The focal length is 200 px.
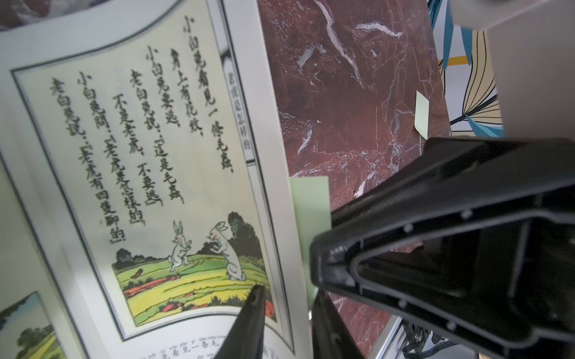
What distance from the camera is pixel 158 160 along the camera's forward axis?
9.7cm

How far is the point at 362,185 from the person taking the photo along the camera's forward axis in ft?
0.900

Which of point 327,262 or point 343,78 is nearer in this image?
point 327,262

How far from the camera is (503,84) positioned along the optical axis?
3.41 inches

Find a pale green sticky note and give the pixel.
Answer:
[311,204]

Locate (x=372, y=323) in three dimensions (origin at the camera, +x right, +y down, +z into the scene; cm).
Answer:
(12.1, 19.1, 28.2)

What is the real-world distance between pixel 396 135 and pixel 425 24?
24.2 cm

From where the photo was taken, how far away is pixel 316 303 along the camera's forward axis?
0.081 metres

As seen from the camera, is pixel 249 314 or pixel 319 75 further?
pixel 319 75

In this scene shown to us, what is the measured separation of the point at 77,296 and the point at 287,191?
132 millimetres

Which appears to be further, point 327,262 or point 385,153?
point 385,153

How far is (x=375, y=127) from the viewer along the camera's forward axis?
292 mm

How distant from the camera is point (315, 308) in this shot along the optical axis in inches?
3.16

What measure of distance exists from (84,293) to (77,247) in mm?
25

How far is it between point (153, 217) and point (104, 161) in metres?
0.035

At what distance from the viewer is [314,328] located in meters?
0.077

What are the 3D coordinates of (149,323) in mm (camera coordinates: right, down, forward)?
(-83, 82, 121)

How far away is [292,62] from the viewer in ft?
0.696
